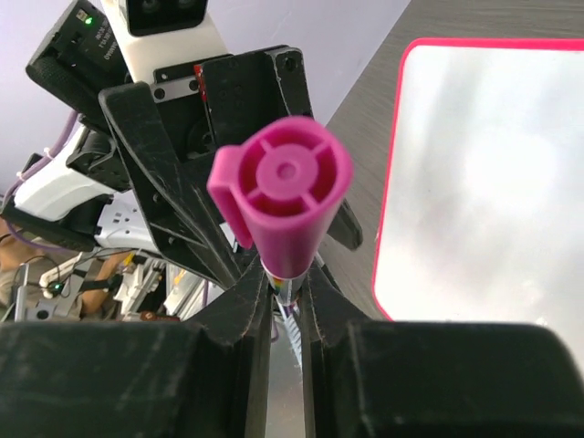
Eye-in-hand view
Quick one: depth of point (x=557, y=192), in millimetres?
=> 206mm
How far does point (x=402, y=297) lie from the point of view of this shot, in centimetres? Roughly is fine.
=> 39cm
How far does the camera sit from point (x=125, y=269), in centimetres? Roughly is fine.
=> 139cm
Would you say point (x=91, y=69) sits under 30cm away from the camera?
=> yes
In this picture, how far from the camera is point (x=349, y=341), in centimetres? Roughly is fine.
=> 4cm
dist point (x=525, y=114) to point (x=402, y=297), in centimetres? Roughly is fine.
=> 23cm
